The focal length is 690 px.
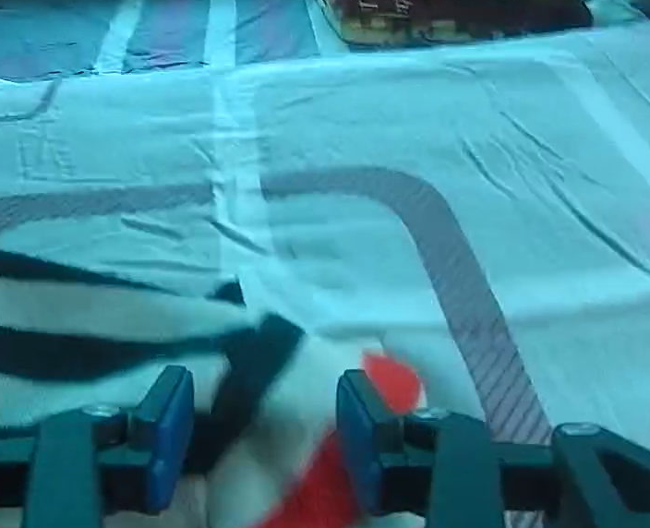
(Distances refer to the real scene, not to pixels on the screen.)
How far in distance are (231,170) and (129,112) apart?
9.8 cm

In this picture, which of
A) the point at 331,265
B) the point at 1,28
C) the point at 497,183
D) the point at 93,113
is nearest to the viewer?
the point at 331,265

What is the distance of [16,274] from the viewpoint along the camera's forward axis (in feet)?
0.742

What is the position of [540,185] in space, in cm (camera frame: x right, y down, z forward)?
(11.3, -4.0, 34.7)

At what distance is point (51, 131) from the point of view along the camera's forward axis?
15.41 inches

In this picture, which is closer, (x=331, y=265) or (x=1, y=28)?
(x=331, y=265)

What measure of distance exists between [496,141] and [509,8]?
35.13 inches

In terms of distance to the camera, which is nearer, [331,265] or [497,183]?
[331,265]

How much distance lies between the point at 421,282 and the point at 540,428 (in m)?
0.086

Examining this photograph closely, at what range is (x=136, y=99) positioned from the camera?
42.3 cm

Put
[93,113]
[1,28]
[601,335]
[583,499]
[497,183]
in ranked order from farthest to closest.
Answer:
[1,28], [93,113], [497,183], [601,335], [583,499]

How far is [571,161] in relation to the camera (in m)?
0.362

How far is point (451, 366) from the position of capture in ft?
0.845

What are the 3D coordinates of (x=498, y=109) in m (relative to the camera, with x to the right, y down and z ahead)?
(0.107, -0.093, 0.405)

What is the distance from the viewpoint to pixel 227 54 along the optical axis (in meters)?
1.163

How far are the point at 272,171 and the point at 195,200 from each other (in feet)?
0.149

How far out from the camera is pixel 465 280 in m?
0.293

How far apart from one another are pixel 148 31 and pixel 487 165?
1.085 m

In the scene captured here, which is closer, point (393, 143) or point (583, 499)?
point (583, 499)

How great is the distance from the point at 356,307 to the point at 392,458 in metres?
0.182

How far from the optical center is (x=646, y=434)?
0.749 feet

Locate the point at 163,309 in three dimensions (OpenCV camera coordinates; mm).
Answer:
(-52, 15, 220)

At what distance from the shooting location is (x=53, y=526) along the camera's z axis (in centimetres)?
6.5
